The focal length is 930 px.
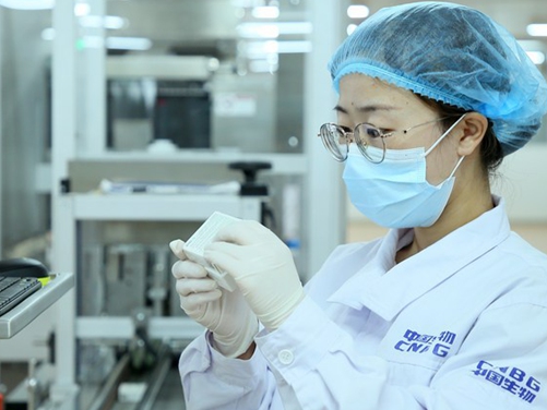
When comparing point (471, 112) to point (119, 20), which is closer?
point (471, 112)

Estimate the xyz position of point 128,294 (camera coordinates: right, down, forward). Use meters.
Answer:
(-0.44, 0.27, 2.82)

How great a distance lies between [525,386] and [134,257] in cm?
192

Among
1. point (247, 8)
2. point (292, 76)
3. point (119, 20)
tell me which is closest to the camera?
point (292, 76)

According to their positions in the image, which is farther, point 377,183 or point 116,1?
point 116,1

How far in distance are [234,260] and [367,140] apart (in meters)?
0.28

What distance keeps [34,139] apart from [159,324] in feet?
6.64

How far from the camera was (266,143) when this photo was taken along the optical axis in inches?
162

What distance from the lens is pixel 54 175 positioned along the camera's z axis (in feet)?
9.03

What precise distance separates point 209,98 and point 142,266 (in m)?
1.40

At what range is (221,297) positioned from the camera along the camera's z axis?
118 centimetres

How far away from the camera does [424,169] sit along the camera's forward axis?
1224mm

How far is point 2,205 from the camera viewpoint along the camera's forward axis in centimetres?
397

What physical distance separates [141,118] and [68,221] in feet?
5.41

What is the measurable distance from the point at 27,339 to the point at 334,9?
2183mm

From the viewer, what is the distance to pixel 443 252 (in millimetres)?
1224

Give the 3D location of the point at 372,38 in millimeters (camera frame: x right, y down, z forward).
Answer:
(131, -219, 1239)

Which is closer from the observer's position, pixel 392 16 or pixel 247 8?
pixel 392 16

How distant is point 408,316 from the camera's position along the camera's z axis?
1.19 meters

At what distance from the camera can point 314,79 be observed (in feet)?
9.36

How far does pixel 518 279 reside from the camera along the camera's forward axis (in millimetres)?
1134

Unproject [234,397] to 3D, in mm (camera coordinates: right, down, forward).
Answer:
(-55, 268, 1290)

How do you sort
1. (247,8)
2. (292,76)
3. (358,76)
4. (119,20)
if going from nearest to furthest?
(358,76) < (292,76) < (247,8) < (119,20)
